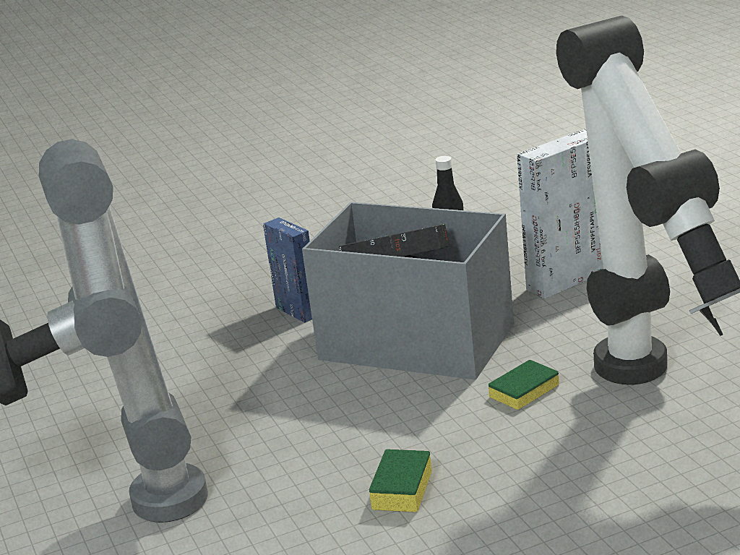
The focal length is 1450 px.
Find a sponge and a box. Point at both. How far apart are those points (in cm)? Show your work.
Sponge: pixel (523, 384), depth ≈ 237.2 cm
Box: pixel (558, 215), depth ≈ 264.0 cm
Gap across the image ≈ 30.3 cm
Depth gap = 264.0 - 237.2 = 26.8 cm
Distance = √(gap across the image² + depth gap²) = √(30.3² + 26.8²) = 40.5 cm
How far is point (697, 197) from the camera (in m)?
2.12
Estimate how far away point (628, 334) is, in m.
2.37
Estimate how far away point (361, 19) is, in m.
4.47
